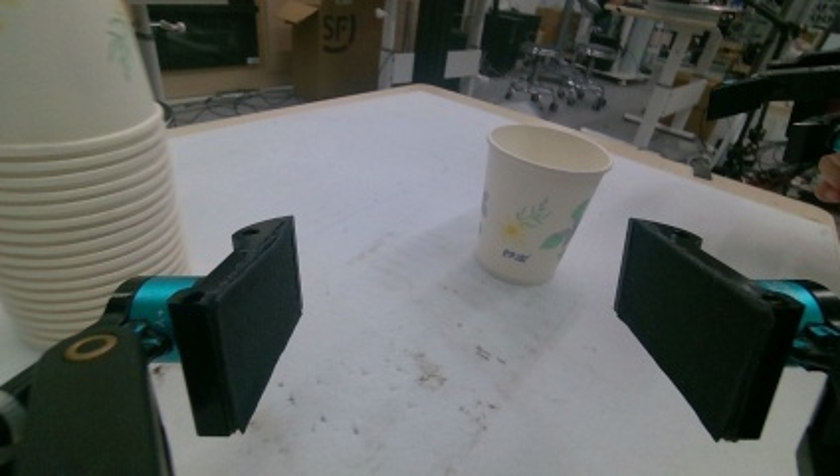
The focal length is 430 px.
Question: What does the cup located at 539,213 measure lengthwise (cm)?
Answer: 9.6

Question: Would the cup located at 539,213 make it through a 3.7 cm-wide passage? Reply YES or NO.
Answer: NO

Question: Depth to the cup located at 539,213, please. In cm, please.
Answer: 23.1

